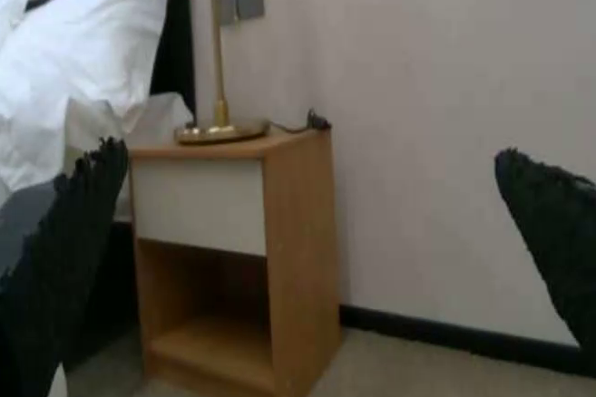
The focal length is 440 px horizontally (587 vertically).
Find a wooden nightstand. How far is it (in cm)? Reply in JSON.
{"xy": [236, 241], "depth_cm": 91.8}
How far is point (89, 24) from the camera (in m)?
1.250
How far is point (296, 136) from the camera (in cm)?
99.2
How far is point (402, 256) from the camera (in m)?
1.153
